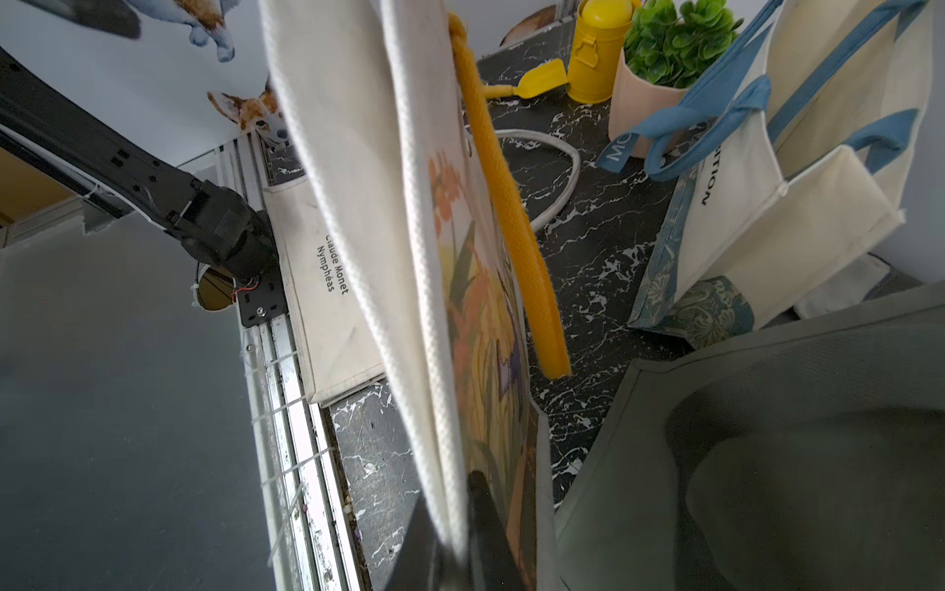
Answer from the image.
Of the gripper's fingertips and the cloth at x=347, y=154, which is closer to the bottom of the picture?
The gripper's fingertips

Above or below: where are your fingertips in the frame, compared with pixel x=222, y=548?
Above

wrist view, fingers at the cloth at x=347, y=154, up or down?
Up

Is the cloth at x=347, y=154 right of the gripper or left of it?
Left

